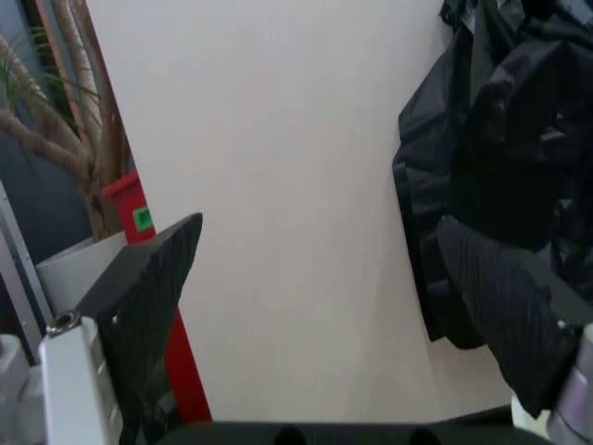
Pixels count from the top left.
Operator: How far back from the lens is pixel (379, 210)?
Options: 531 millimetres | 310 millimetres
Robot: 531 millimetres
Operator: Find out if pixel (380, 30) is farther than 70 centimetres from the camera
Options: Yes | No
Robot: No
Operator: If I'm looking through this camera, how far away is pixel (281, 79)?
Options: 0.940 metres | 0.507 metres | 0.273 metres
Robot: 0.507 metres
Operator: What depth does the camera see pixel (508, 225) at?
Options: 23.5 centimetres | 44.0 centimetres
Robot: 44.0 centimetres
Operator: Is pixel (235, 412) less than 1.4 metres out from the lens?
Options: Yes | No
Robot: Yes
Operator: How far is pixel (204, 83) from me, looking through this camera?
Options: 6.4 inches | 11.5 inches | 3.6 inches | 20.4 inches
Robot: 20.4 inches
